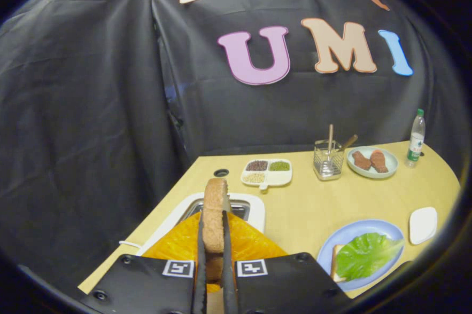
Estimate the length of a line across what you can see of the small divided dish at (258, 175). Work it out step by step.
True size ≈ 16.8 cm
Edge pixels: (241, 174), (292, 174)
Size in the image = 292 − 241 = 51 px
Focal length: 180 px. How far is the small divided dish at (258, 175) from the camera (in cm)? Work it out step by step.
Depth = focal length × true size / size in the image = 180 × 16.8 / 51 = 59.3 cm
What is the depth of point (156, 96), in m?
0.74
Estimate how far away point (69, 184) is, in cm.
44.2
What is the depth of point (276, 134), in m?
0.80
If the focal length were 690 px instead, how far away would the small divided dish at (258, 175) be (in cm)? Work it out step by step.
Depth = focal length × true size / size in the image = 690 × 16.8 / 51 = 227.3 cm
